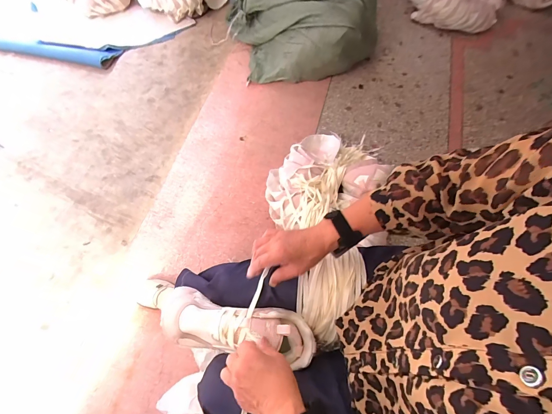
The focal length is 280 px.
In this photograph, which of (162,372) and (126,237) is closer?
(162,372)

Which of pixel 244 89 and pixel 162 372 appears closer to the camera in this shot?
pixel 162 372

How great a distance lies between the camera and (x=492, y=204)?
0.983ft

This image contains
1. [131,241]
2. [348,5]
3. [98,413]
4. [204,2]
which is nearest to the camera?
[98,413]

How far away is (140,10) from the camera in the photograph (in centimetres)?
149.2

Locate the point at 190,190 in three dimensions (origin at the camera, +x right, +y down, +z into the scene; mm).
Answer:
(-320, -60, 1041)

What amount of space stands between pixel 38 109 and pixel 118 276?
963 mm

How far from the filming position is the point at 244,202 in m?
1.037

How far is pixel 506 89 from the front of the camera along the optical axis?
4.312 ft

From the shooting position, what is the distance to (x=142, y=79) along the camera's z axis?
1327mm

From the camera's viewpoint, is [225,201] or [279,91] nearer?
[225,201]

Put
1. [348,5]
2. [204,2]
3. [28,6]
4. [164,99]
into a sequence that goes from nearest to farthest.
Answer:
[348,5], [164,99], [204,2], [28,6]

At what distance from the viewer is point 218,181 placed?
3.485 feet

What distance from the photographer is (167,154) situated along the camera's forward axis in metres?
1.126

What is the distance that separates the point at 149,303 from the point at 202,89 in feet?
3.106

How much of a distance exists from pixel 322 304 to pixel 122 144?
1.082m

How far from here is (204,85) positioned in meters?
1.294

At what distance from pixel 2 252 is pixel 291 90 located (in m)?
1.289

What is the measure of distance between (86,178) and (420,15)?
5.830 ft

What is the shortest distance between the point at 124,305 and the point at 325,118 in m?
1.025

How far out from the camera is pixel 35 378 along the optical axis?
0.813 m

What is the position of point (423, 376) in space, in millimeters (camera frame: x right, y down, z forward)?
(135, 155, 255)

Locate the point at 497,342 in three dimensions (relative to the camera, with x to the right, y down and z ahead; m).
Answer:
(0.159, 0.097, 0.200)
